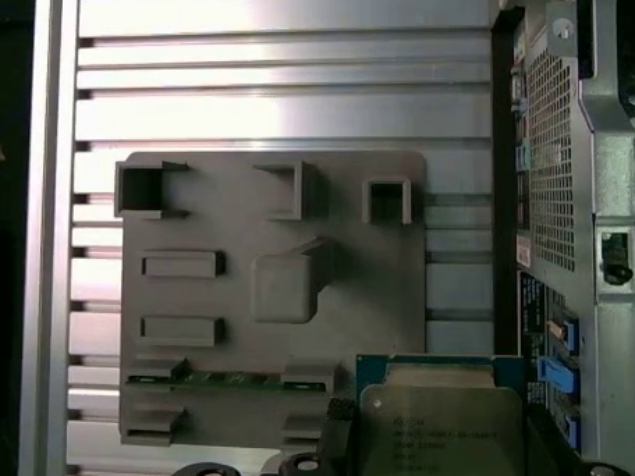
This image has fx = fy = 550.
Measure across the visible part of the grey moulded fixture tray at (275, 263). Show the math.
Real size ~ 21.3 cm
Opposite edges: (123, 299), (424, 299)
Apparent size = 424 - 123 = 301 px
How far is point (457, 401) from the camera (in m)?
0.14
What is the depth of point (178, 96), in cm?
40.7
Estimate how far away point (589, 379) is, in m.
0.21
